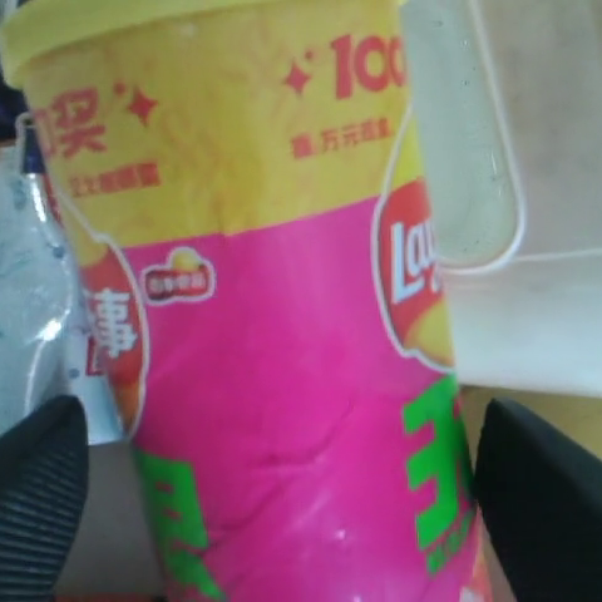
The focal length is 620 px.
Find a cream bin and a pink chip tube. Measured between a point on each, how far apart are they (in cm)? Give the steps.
Cream bin: at (559, 252), depth ≈ 12.0 cm
Pink chip tube: at (271, 375), depth ≈ 9.3 cm
Difference across the image ≈ 5.8 cm
Depth difference = 12.0 − 9.3 = 2.7 cm
Straight-line distance = √(difference across the image² + depth difference²) = √(5.8² + 2.7²) = 6.4 cm
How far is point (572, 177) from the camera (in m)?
0.11
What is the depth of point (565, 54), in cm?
11.0
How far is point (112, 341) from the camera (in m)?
0.10
